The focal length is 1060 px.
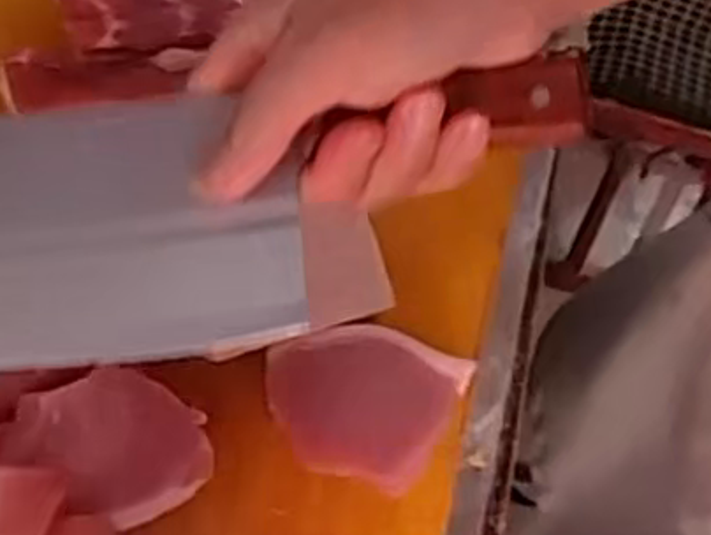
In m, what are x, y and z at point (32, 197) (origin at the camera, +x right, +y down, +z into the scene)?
(-0.120, -0.026, 0.386)

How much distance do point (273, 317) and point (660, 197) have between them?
1.408 meters

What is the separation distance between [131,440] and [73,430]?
25mm

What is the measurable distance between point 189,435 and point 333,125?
160 millimetres

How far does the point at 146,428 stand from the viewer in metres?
0.445

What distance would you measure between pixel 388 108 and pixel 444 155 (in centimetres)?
2.6

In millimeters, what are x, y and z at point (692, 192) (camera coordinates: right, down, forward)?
(522, -117, 1711)

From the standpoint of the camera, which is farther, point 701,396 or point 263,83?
point 701,396

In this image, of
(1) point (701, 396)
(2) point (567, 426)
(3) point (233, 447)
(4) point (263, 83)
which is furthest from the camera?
(2) point (567, 426)

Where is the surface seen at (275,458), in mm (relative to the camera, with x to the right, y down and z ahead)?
(-37, 88, 489)

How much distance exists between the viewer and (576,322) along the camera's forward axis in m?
0.871

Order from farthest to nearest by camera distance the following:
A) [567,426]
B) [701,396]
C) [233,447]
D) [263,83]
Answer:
[567,426] → [701,396] → [233,447] → [263,83]

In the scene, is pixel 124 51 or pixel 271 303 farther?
pixel 124 51

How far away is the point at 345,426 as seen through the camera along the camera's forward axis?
0.472 metres

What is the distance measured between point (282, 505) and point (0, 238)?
184 mm

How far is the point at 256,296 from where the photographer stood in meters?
0.383

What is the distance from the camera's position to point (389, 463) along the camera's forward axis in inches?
18.47

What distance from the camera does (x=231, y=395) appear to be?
48.8 cm

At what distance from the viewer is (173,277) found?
15.06 inches

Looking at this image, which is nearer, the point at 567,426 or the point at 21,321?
the point at 21,321

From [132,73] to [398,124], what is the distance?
8.58 inches

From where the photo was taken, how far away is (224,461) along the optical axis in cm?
48.5

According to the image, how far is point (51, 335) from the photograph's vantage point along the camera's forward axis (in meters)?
0.378
